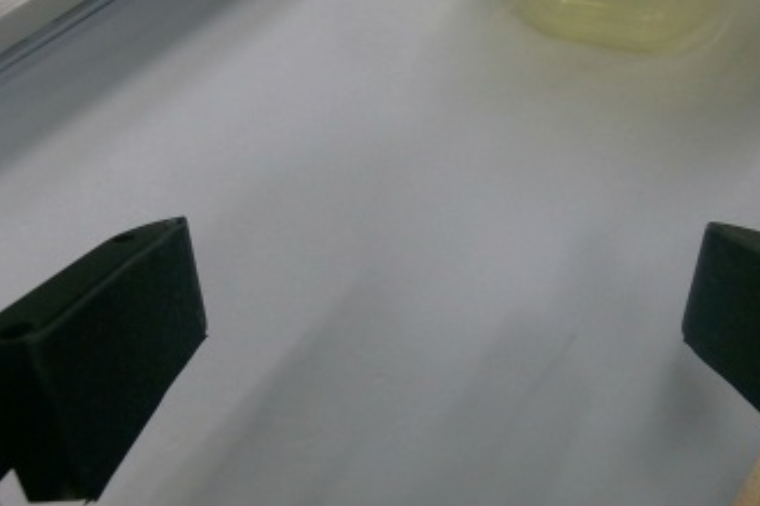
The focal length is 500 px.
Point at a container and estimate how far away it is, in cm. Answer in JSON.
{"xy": [622, 8], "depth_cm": 17.3}
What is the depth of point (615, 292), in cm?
12.7
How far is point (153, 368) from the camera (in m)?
0.076
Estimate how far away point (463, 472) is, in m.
0.110
